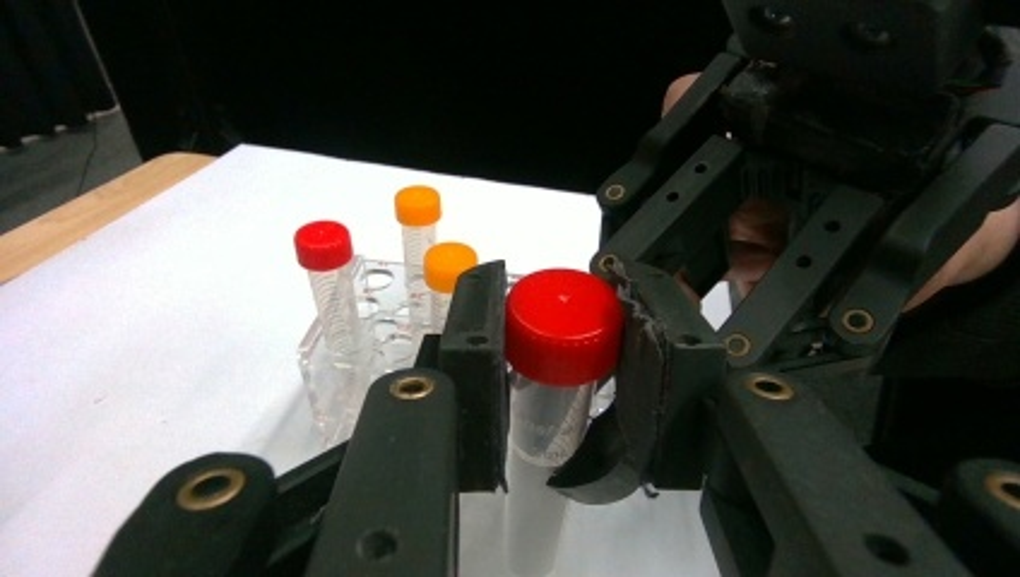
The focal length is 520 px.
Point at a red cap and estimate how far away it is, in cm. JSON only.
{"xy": [323, 234], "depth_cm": 20.1}
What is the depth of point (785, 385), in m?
0.069
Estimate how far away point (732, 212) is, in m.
0.145
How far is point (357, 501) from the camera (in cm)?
5.2
